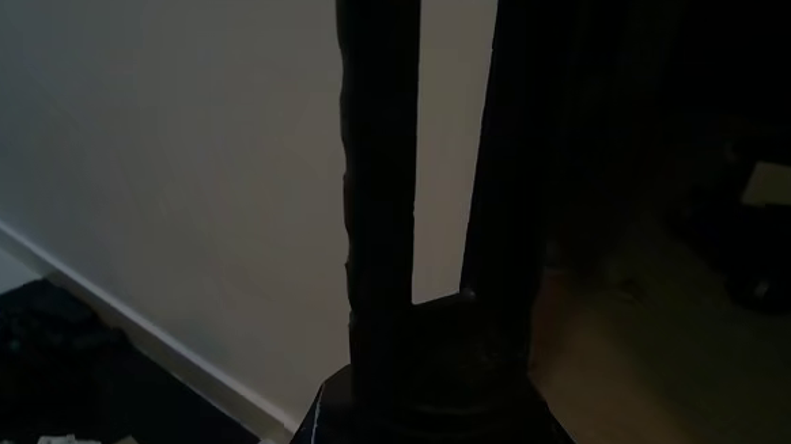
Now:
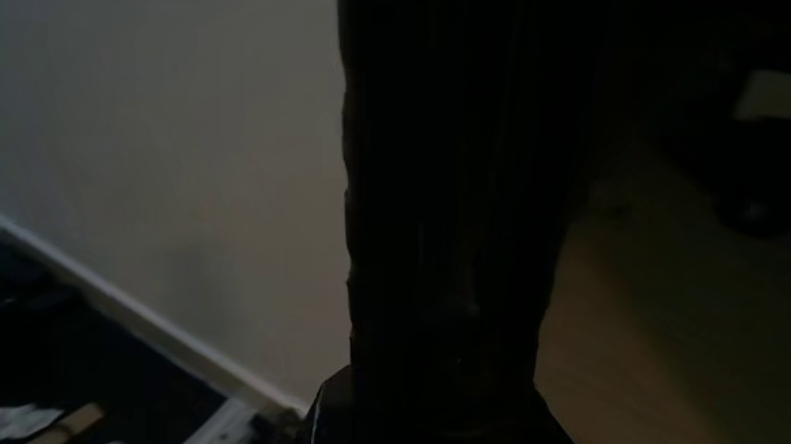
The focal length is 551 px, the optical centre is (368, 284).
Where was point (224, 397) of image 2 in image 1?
[258, 438]
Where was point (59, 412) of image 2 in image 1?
[98, 443]
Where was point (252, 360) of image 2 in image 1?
[289, 401]
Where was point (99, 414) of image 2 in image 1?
out of view
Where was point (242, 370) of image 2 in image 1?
[278, 411]
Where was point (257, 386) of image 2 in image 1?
[291, 427]
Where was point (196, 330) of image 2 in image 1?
[236, 371]
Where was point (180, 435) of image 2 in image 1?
out of view
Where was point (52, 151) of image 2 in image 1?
[124, 201]
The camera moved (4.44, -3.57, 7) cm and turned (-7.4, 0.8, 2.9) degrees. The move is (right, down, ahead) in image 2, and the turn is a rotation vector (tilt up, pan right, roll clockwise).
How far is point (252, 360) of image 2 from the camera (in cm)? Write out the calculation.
Match in image 1: (289, 401)
Lens distortion: small
With the camera's turn undone = (289, 401) rotated by (7.4, -0.8, -2.9) degrees = (287, 332)
Shift in x = 287 - 252 = 35 px
Pixels from centre = 287 - 368 = -81 px
Depth = (focal length * move right - pixels from centre * move ahead) / shift = (551 * 4.44 - (-81) * 7) / 35 = (2446.44 - (-567)) / 35 = 3013.44 / 35 = 86.1 cm
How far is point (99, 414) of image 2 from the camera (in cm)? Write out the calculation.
Match in image 1: out of view, so can't triangulate
Depth ≈ 92.7 cm
